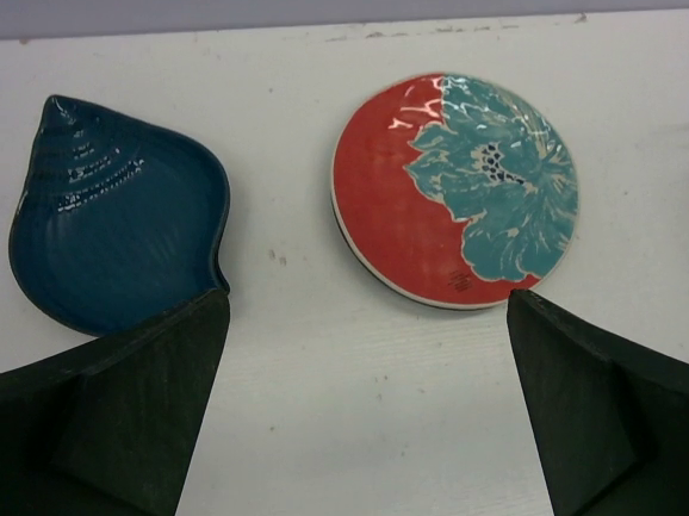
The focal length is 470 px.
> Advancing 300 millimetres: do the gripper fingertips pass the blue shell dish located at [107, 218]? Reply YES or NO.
YES.
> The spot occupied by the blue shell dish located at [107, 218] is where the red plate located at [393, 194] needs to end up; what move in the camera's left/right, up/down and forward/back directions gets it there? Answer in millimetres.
Left 214 millimetres, down 23 millimetres, back 46 millimetres.
